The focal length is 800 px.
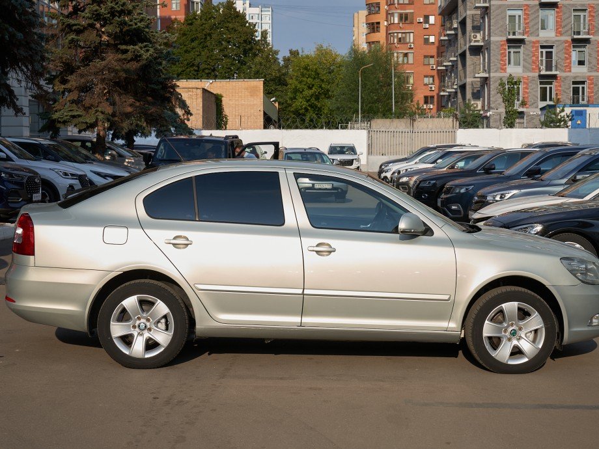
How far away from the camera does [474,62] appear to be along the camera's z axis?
7100cm

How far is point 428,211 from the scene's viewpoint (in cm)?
632

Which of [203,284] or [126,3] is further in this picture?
[126,3]

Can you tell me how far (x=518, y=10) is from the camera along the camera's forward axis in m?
65.8

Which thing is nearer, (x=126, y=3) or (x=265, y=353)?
(x=265, y=353)

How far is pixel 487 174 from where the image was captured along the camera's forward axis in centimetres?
2055

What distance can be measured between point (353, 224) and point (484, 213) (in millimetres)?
7213

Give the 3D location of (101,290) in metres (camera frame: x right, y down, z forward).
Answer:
(-1.51, 0.50, 6.09)

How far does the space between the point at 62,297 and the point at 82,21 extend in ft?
87.8

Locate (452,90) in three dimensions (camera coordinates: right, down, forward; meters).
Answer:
(15.00, -13.15, 78.56)

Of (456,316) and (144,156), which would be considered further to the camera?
(144,156)

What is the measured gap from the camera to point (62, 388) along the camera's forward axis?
5.60m

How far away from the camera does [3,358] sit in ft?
21.0

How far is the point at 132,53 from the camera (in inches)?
1216

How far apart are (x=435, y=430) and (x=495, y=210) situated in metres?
8.59

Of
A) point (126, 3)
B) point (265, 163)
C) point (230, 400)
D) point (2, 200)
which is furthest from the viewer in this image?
point (126, 3)

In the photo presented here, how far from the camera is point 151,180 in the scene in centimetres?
628

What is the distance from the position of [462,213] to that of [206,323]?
11455 millimetres

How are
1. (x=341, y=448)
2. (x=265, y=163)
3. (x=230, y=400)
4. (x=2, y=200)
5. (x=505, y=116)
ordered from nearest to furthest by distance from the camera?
(x=341, y=448)
(x=230, y=400)
(x=265, y=163)
(x=2, y=200)
(x=505, y=116)

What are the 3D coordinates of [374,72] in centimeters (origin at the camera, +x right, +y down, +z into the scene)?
(723, -1475, 7756)

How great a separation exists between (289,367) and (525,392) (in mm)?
1775

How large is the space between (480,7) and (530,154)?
179ft

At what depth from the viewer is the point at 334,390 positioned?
5.61 m
